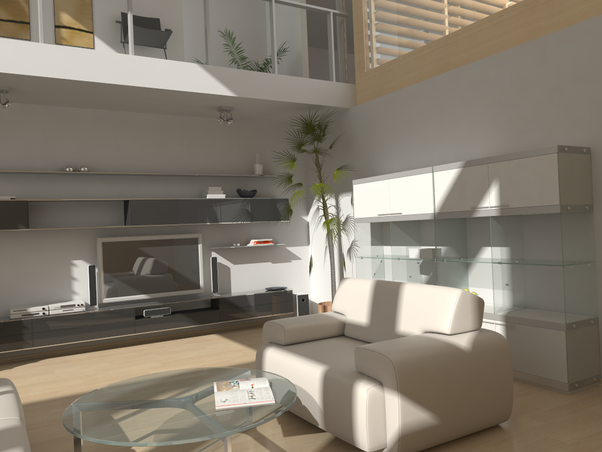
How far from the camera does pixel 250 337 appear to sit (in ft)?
20.0

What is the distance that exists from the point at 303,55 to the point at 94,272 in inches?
162

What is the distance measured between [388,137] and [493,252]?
2.09 m

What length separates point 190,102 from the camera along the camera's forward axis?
19.0 ft

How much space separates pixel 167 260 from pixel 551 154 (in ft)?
14.1

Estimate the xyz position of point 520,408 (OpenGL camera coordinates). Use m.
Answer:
(1.45, -1.20, -3.43)

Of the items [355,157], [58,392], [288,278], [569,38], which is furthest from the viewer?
[288,278]

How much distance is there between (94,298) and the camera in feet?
18.8

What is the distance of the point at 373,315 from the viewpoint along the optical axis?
3638 mm

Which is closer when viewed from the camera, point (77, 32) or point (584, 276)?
point (584, 276)

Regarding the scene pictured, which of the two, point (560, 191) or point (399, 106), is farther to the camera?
point (399, 106)

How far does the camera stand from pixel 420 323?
3240 mm

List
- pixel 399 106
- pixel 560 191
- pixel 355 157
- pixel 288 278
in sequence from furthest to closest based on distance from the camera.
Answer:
pixel 288 278 → pixel 355 157 → pixel 399 106 → pixel 560 191

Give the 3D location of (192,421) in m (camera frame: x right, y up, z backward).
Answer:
(-0.50, -0.91, -2.42)

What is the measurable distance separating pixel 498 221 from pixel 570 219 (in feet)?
1.99

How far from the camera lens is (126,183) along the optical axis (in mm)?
6080

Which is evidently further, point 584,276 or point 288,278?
point 288,278

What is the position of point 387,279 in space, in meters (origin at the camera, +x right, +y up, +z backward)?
(0.91, -0.57, -5.48)

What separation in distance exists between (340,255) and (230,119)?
7.15 ft

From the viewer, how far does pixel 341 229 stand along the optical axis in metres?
6.65

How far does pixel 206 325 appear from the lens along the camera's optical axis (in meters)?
6.53

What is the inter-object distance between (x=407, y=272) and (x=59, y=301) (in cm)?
376

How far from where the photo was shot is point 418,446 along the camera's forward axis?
2.73 metres
